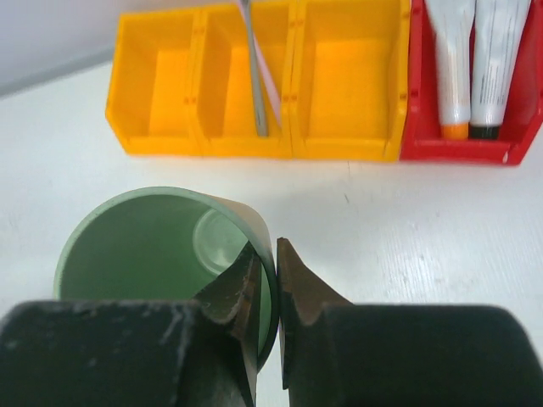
The straight-line distance between the point at (291,299) and the yellow bin at pixel (162,102) is 0.473 metres.
Relative to the camera, the yellow bin at pixel (162,102) is deeper than the mint-green cup at pixel (145,246) by 0.323 metres.
The point at (521,128) appears at a camera distance of 0.323 metres.
The distance between the lens and the red bin at pixel (509,154) is 0.334 metres.
The estimated distance from the red bin at pixel (509,154) to the mint-green cup at pixel (145,246) is 0.357 metres.
